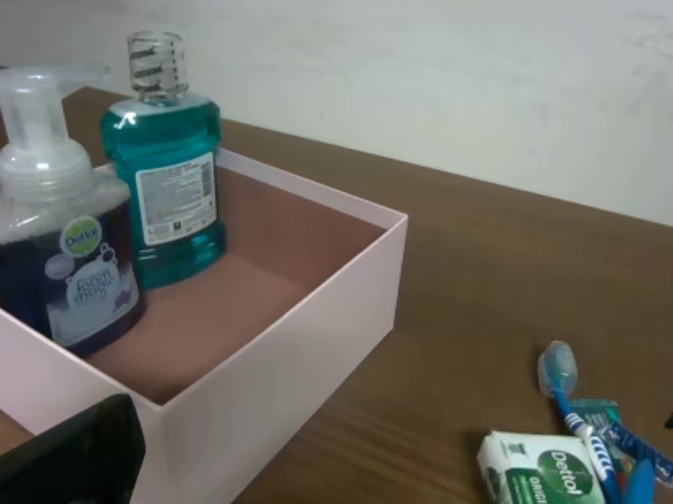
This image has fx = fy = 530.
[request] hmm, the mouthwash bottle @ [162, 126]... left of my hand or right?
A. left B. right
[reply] A
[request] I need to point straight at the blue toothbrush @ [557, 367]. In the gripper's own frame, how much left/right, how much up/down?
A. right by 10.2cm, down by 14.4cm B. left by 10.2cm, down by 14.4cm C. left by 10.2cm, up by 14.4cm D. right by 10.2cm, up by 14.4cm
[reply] A
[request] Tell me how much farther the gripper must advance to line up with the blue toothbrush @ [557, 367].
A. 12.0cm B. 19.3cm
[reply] B
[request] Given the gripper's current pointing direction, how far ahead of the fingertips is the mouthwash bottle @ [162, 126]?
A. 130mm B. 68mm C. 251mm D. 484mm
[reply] C
